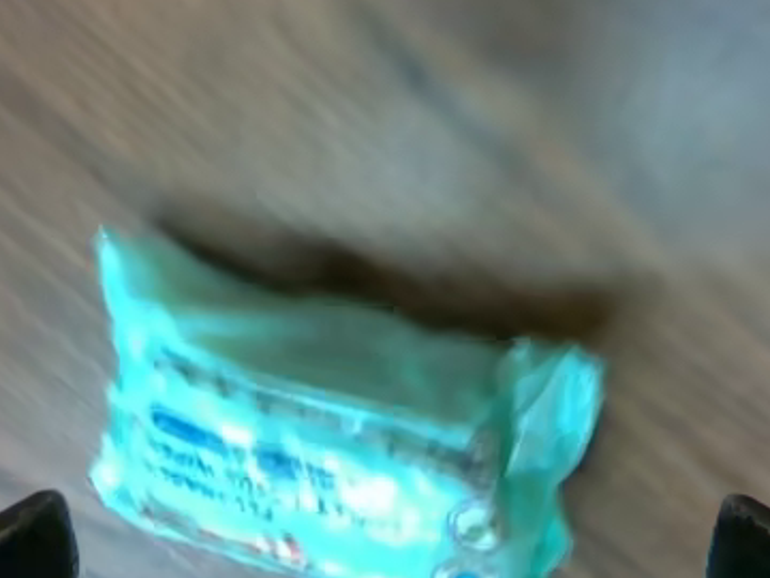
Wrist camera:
Input: How far must the jaws travel forward to reach the level of the teal packet?
Output: Along the gripper's pointing direction, the teal packet lies ahead of the fingertips by 4.5 cm.
Input: Need the left-right offset of the teal packet wrt the fingertips.
Output: Centering the tool tip on the teal packet calls for a sideways translation of 0.9 cm to the left.
